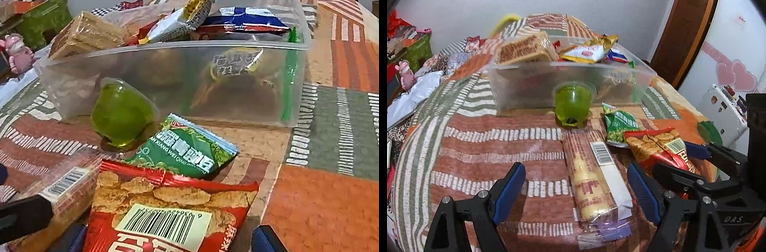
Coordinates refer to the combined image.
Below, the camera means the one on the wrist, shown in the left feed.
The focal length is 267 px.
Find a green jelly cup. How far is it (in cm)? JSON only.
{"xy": [120, 117], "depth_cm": 20.1}
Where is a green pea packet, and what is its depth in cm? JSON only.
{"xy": [191, 149], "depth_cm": 17.1}
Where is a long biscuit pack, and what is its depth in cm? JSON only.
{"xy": [68, 190], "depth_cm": 15.3}
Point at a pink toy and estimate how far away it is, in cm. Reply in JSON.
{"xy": [17, 51], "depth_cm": 94.2}
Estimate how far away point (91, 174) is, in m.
0.167
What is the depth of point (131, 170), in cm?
14.0
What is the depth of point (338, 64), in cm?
24.4
